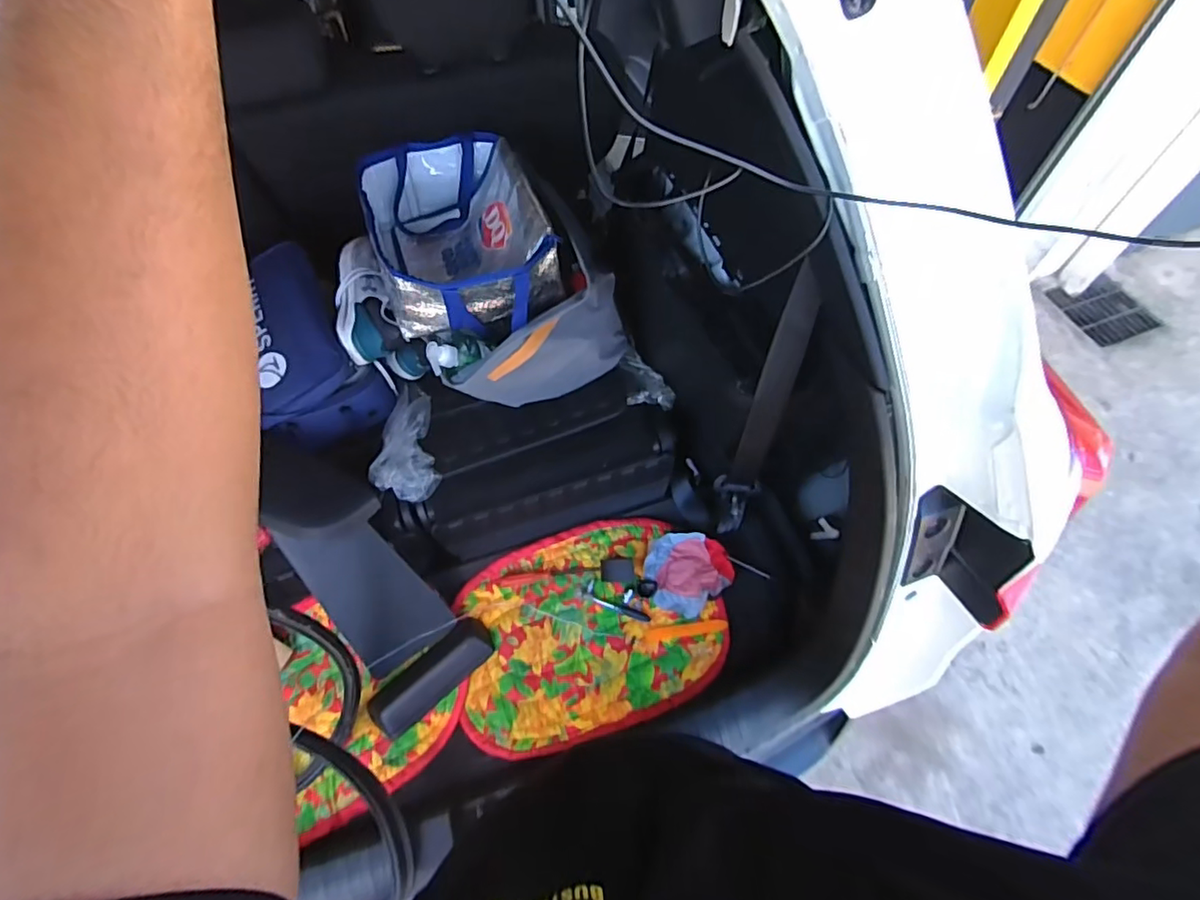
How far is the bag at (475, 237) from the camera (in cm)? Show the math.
Opposite edges: (429, 142), (494, 342)
Physical size across the line of sight ~ 36.0 cm
Size in the image = sqrt((494 - 429)**2 + (342 - 142)**2) = 210 px
Focal length ~ 560 px
Depth = focal length * physical size / size in the image = 560 * 36.0 / 210 = 96.0 cm
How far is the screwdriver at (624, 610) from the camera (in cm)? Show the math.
Opposite edges: (591, 599), (650, 619)
Physical size across the line of sight ~ 11.4 cm
Size in the image = sqrt((650 - 591)**2 + (619 - 599)**2) = 62 px
Depth = focal length * physical size / size in the image = 560 * 11.4 / 62 = 103.0 cm
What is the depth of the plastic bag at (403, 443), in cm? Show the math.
Opposite edges: (418, 386), (381, 491)
Physical size across the line of sight ~ 19.9 cm
Size in the image = sqrt((418 - 381)**2 + (491 - 386)**2) = 111 px
Depth = focal length * physical size / size in the image = 560 * 19.9 / 111 = 100.4 cm
